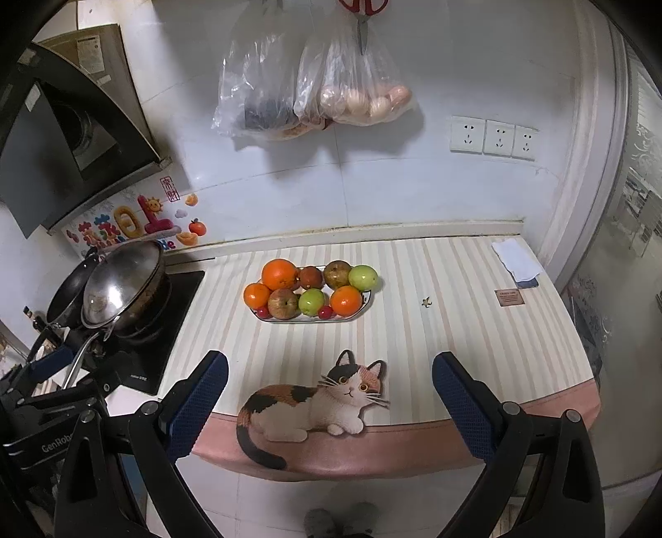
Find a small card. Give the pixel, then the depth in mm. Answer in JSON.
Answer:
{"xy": [510, 298], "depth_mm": 489}

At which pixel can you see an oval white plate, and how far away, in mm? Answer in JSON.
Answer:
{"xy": [365, 299], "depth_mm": 531}

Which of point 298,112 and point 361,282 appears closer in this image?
point 298,112

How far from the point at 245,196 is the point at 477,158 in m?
0.599

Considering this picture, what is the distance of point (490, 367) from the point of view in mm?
397

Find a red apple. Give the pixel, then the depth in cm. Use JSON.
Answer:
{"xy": [284, 303], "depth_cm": 51.1}

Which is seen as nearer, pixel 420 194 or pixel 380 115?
pixel 380 115

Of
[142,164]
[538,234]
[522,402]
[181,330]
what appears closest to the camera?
[522,402]

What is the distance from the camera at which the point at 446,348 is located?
17.65 inches

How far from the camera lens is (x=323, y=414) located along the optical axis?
402mm

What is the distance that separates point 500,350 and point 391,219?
0.428 m

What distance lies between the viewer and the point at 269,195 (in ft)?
2.029

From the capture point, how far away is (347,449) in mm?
352

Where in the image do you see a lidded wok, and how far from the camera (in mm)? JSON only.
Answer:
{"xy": [124, 281], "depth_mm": 480}

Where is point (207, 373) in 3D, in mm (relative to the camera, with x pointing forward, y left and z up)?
(94, 50, -39)

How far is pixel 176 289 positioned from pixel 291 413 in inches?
20.83

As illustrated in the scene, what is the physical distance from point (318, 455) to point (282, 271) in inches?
15.06

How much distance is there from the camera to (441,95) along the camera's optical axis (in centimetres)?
39.6

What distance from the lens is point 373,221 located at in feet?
2.187

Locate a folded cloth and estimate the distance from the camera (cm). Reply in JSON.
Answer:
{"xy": [517, 259], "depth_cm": 53.7}

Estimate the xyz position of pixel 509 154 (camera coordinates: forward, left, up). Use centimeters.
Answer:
(46.4, -45.6, 31.5)

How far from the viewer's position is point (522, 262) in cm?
52.5
